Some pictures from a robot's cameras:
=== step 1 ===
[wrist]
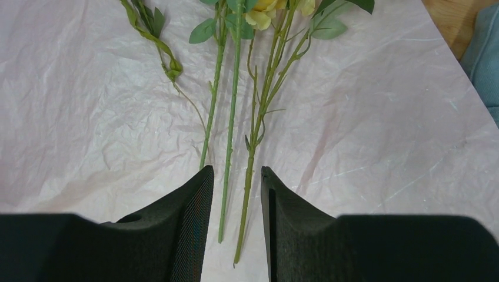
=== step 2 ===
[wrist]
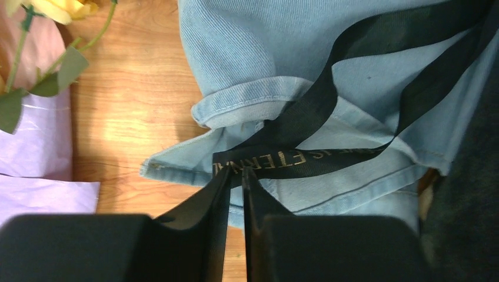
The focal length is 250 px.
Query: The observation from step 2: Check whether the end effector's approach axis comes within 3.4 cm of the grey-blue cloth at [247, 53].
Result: no
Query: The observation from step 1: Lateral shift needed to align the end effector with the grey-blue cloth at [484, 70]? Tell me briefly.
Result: For the grey-blue cloth at [484, 70]: 23.0 cm to the right.
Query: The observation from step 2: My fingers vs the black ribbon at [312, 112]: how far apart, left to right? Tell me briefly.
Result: 4.1 cm to the right.
